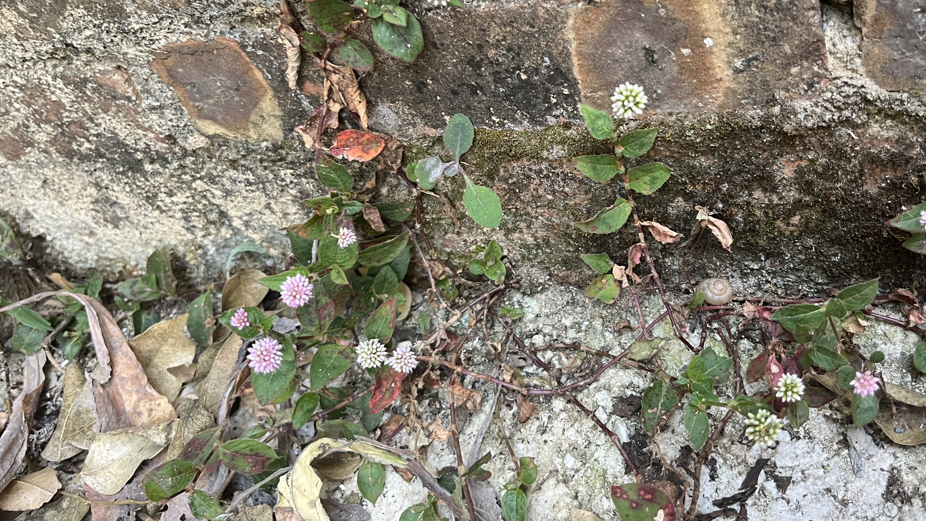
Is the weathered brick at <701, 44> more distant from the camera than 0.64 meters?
no

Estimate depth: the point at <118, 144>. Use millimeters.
362 millimeters

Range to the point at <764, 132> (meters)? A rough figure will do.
0.29 meters

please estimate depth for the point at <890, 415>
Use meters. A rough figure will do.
0.30 meters

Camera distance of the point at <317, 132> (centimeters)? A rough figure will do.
33 centimeters

